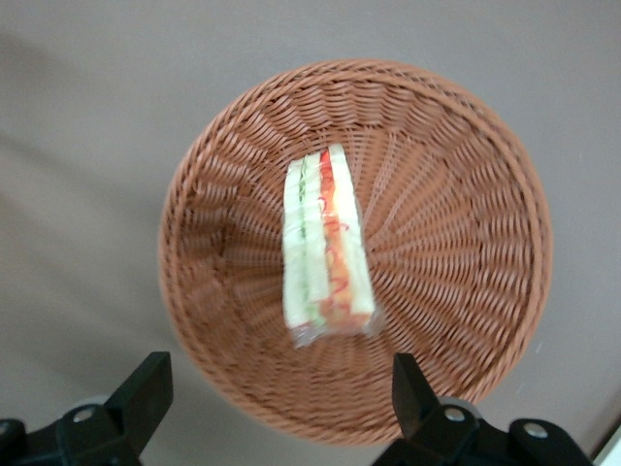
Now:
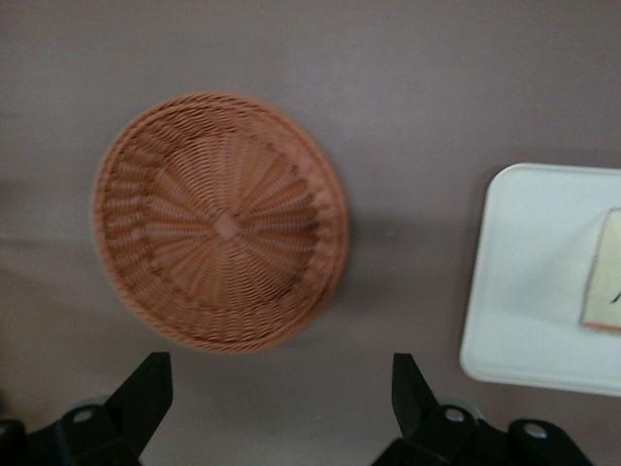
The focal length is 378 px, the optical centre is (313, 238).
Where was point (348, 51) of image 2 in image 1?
[605, 111]
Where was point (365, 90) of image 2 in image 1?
[600, 167]
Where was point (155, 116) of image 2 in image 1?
[350, 76]
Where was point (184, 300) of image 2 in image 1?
[241, 329]
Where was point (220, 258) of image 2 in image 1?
hidden
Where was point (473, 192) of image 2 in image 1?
out of view
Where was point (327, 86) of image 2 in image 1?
[557, 141]
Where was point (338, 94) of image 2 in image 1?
[565, 156]
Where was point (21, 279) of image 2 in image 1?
[3, 200]
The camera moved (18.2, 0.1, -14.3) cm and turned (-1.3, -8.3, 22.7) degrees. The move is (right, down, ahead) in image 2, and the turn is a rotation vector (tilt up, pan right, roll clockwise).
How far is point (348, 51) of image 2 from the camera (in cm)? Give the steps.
Match in image 1: (605, 111)
Lens distortion: small
With the camera's turn undone = (605, 111) rotated by (1.3, 8.3, -22.7) degrees = (619, -44)
Disparity in x = 619 - 348 = 271 px
Pixels from centre = 619 - 313 = 306 px
Depth = (focal length * move right - pixels from centre * move ahead) / disparity = (378 * 18.2 - 306 * (-14.3)) / 271 = (6879.6 - (-4375.8)) / 271 = 11255.4 / 271 = 41.5 cm
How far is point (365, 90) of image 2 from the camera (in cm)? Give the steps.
Match in image 1: (600, 167)
Lens distortion: small
With the camera's turn undone = (600, 167) rotated by (1.3, 8.3, -22.7) degrees = (638, 17)
Disparity in x = 638 - 365 = 273 px
Pixels from centre = 638 - 313 = 325 px
Depth = (focal length * move right - pixels from centre * move ahead) / disparity = (378 * 18.2 - 325 * (-14.3)) / 273 = (6879.6 - (-4647.5)) / 273 = 11527.1 / 273 = 42.2 cm
